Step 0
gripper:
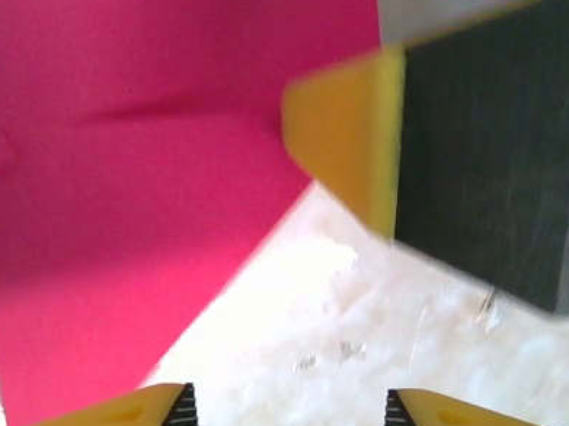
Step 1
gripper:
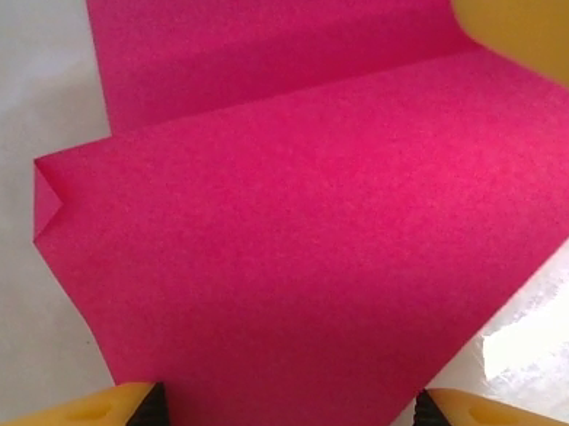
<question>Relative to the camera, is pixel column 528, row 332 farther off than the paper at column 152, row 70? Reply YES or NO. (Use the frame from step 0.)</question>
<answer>YES</answer>
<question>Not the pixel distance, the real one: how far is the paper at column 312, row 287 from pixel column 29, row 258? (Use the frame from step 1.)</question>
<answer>The Euclidean distance from the paper at column 312, row 287 to pixel column 29, row 258 measures 5.3cm.</answer>
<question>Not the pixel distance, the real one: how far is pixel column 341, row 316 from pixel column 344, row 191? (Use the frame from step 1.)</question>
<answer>Going straight from pixel column 341, row 316 to pixel column 344, row 191 covers 2.2cm.</answer>
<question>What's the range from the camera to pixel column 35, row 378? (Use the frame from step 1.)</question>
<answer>Measured from the camera, pixel column 35, row 378 is 10.9cm away.</answer>
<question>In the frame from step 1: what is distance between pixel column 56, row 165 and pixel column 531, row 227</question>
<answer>As the crow flies, pixel column 56, row 165 to pixel column 531, row 227 is 8.5cm.</answer>
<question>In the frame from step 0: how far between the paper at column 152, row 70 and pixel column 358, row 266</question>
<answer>The Euclidean distance from the paper at column 152, row 70 to pixel column 358, row 266 measures 8.5cm.</answer>
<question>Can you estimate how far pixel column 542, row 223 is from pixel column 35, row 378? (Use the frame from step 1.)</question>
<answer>The distance separating pixel column 35, row 378 and pixel column 542, row 223 is roughly 9.7cm.</answer>
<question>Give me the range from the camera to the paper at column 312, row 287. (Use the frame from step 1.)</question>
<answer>Seen from the camera, the paper at column 312, row 287 lies at a depth of 10.1cm.</answer>
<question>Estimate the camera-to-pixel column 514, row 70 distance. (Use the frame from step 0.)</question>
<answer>The camera is separated from pixel column 514, row 70 by 9.1cm.</answer>
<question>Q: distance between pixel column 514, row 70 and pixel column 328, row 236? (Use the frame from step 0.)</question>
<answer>From pixel column 514, row 70 to pixel column 328, row 236 it is 8.7cm.</answer>
